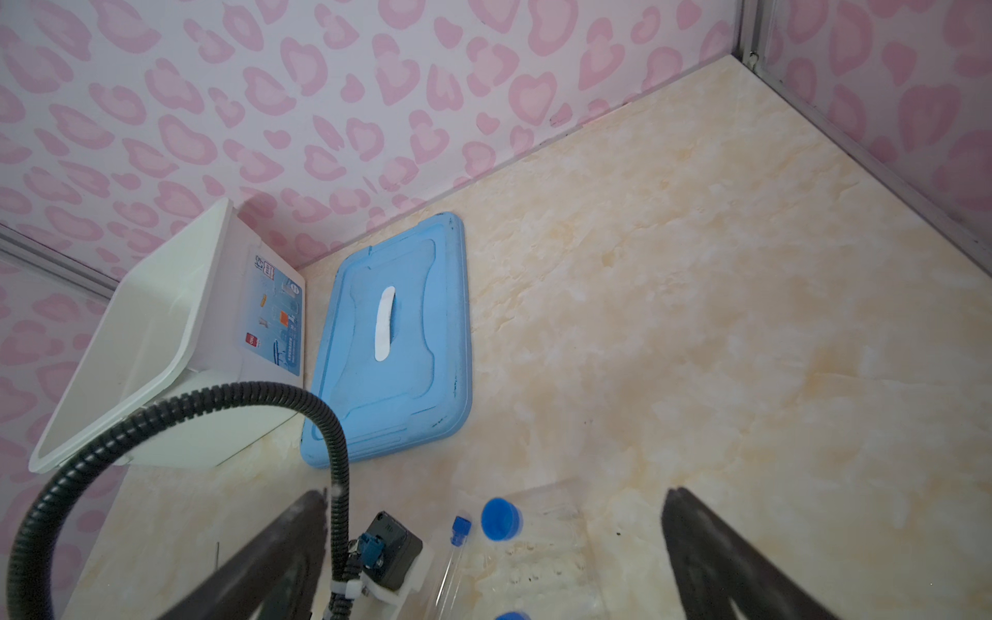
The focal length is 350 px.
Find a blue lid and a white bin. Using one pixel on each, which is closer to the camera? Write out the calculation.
Blue lid: pixel (501, 515), depth ≈ 16.1 cm
White bin: pixel (201, 324), depth ≈ 39.1 cm
Compare the depths: 16.1 < 39.1
Answer: blue lid
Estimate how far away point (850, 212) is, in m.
0.313
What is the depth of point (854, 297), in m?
0.281
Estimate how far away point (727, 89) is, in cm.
44.3
